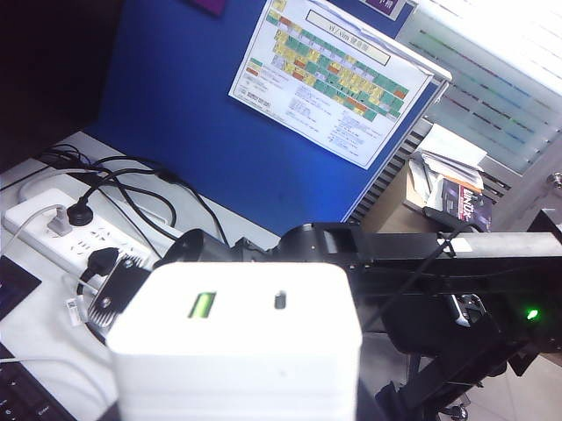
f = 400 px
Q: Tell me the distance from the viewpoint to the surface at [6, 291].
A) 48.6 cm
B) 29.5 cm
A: A) 48.6 cm
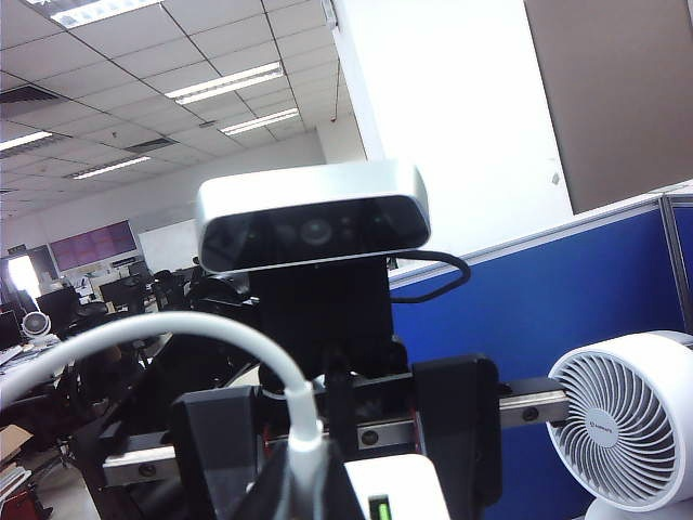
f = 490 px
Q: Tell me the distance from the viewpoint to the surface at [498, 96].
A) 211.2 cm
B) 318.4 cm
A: A) 211.2 cm
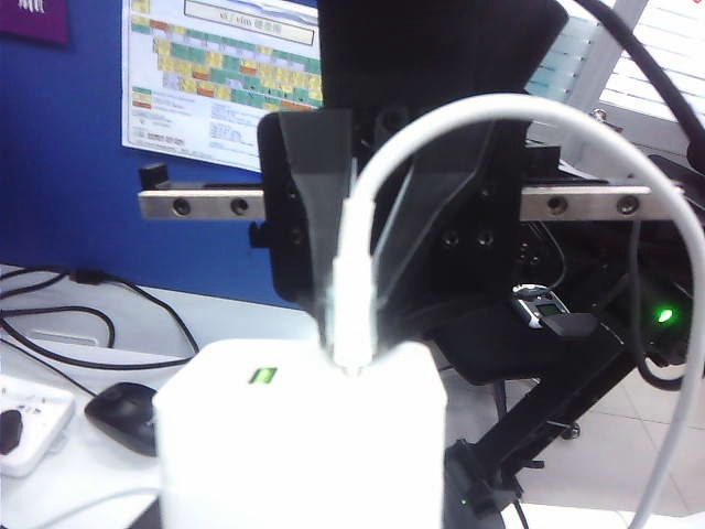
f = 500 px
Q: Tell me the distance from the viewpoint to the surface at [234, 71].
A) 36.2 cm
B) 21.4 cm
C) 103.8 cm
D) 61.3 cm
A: D) 61.3 cm
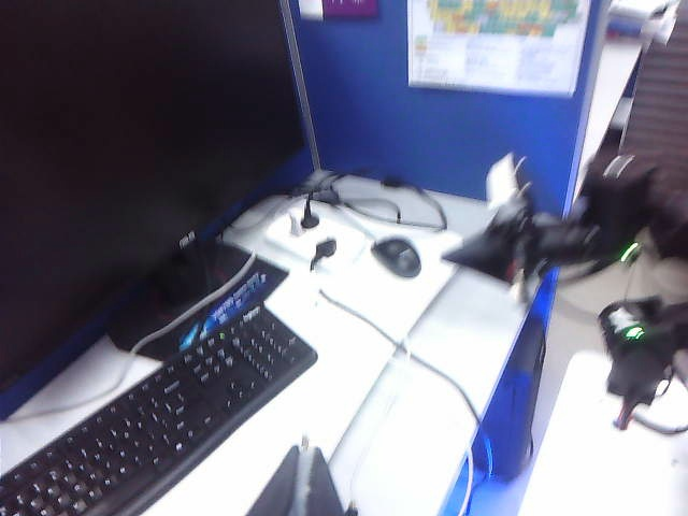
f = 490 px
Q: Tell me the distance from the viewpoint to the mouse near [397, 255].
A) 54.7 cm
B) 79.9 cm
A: B) 79.9 cm
